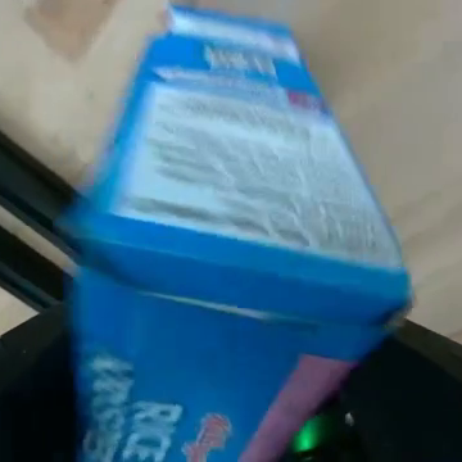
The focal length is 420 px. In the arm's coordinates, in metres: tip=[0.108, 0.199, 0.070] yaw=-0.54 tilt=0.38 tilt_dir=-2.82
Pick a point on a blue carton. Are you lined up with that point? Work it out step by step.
Blue carton: at (240, 293)
Where the gripper would land: (216, 307)
Gap right in the image ≈ 0.008 m
Gap up in the image ≈ 0.043 m
Image right, in the arm's axes = (cos(yaw), sin(yaw)) = (cos(-0.54), sin(-0.54)) = (0.858, -0.514)
Image up, in the arm's axes = (-sin(yaw), cos(yaw)) = (0.514, 0.858)
Move = gap right · image right + gap up · image up = 0.008 · (0.858, -0.514) + 0.043 · (0.514, 0.858) = (0.029, 0.033) m
Goal = tip + move = (0.108, 0.199) + (0.029, 0.033) = (0.137, 0.232) m
Distance to move = √(0.029² + 0.033²) = 0.044 m
Lined up (within 0.02 m)? 0.044 ≥ 0.02, so no
